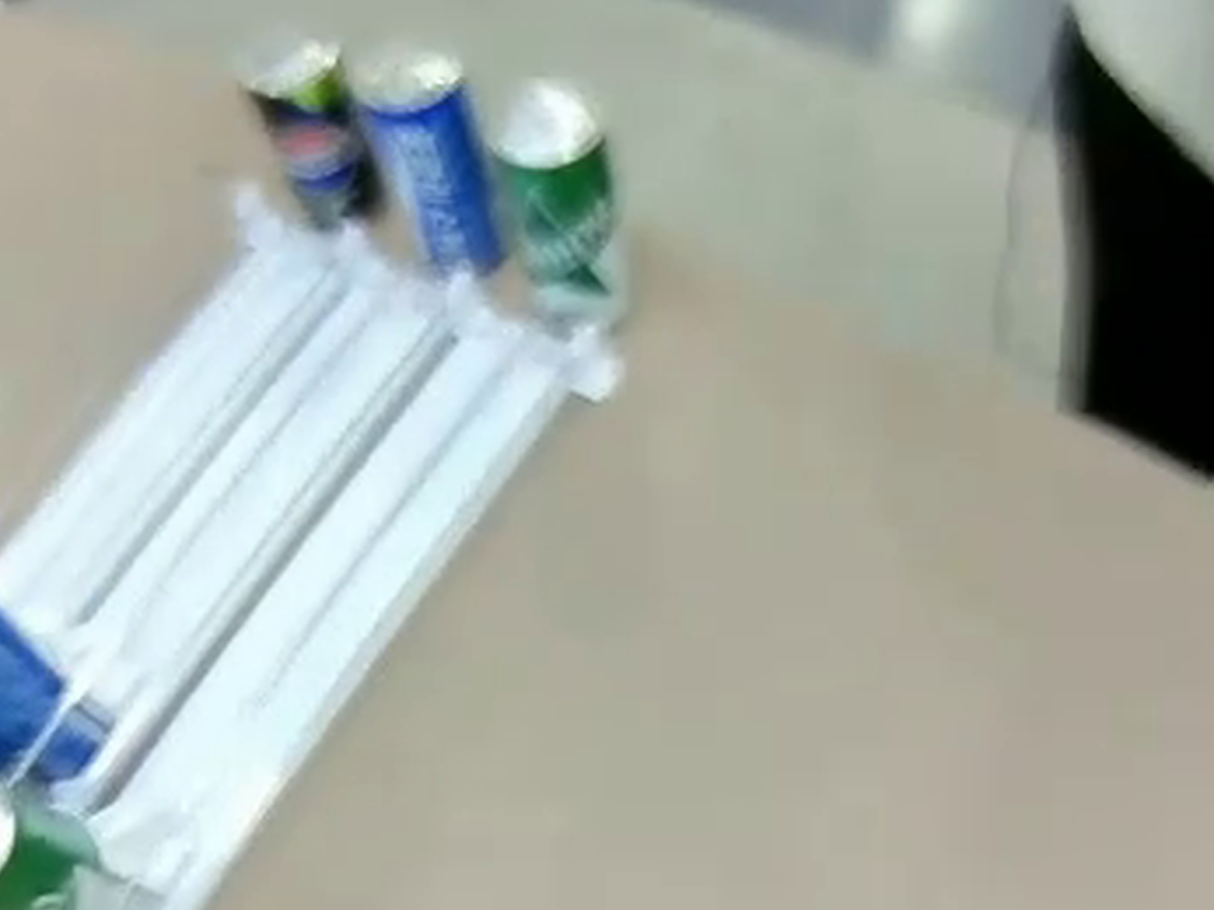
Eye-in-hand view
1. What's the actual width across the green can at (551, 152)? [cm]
Roughly 4.8 centimetres
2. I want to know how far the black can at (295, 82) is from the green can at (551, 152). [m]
Roughly 0.159 metres
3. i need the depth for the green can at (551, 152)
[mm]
Roughly 526 millimetres
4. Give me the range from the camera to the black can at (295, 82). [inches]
Roughly 23.6 inches
